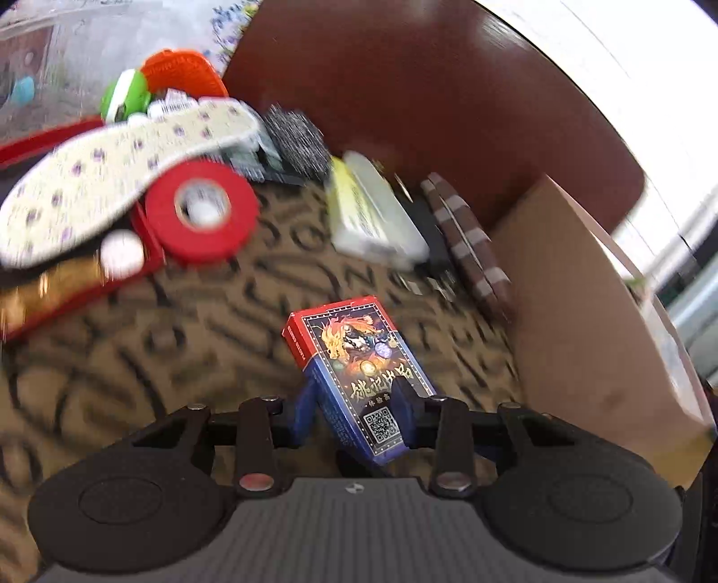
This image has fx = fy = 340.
The straight-line distance between the cardboard box seen at (593, 305) and the red-and-blue card box seen at (359, 359) is 0.178m.
The straight-line distance between pixel (360, 432) and the red tape roll seen at (202, 211) is 0.151m.
The straight-line distance between pixel (118, 430) and pixel (76, 376) is 0.033m.
The straight-line distance between pixel (385, 349) and pixel (593, 218) is 0.352m.
The straight-line distance between pixel (466, 561) and pixel (569, 371) is 0.214m.
Along the camera's viewing axis, pixel (466, 561) is 0.038m out.
The z-distance from the camera to pixel (360, 432) is 0.133m.
Measured from the camera, the cardboard box seen at (593, 305) is 0.197m away.
